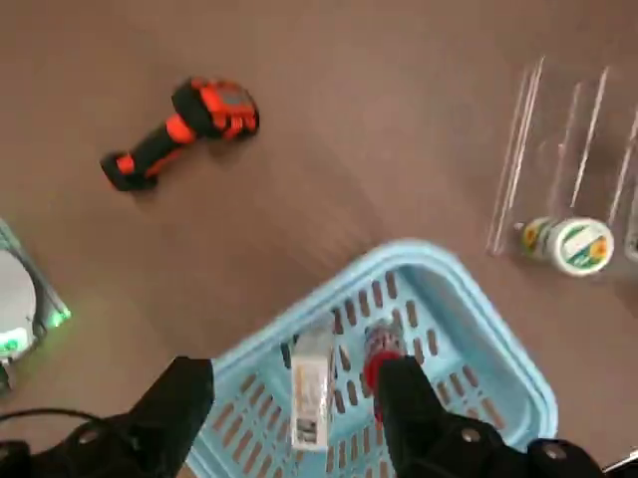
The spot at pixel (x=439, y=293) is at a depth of 432 millimetres.
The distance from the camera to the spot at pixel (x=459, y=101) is 475 millimetres.
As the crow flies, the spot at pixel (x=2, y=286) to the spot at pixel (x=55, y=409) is 208 millimetres.
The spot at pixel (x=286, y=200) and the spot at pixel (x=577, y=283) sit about 386 millimetres from each other.
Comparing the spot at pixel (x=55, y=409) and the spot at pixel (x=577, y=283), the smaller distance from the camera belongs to the spot at pixel (x=577, y=283).
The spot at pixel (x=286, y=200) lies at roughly 515 millimetres from the camera.
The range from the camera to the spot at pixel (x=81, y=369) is 583 millimetres.
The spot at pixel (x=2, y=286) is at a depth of 534 millimetres.
